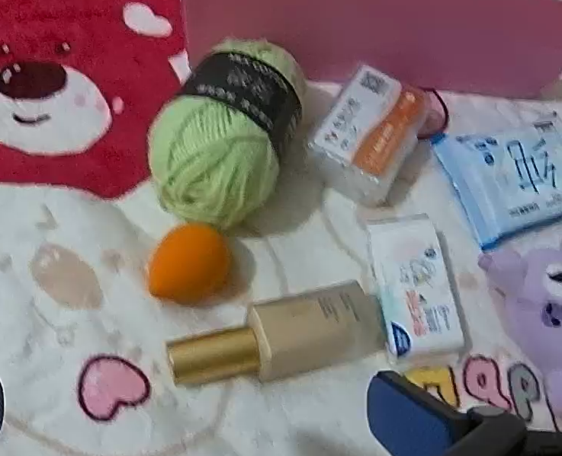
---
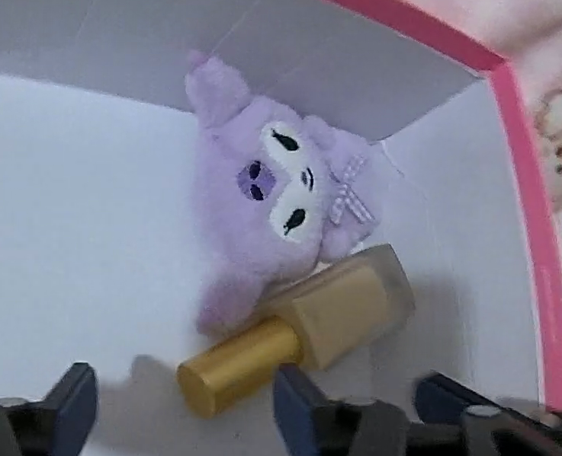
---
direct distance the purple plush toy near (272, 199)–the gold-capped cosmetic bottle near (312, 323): 0.052 m
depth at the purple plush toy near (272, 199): 0.232 m
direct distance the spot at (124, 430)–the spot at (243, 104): 0.140 m
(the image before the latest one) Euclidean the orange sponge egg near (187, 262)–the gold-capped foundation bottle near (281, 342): 0.067 m
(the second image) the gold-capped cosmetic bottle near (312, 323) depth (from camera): 0.216 m
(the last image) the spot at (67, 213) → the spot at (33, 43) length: 0.071 m
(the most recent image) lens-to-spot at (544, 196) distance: 0.208 m
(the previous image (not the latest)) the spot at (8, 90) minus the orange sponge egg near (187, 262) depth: 0.074 m
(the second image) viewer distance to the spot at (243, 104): 0.237 m
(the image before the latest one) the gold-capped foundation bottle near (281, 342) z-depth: 0.294 m
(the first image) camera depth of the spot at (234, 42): 0.350 m
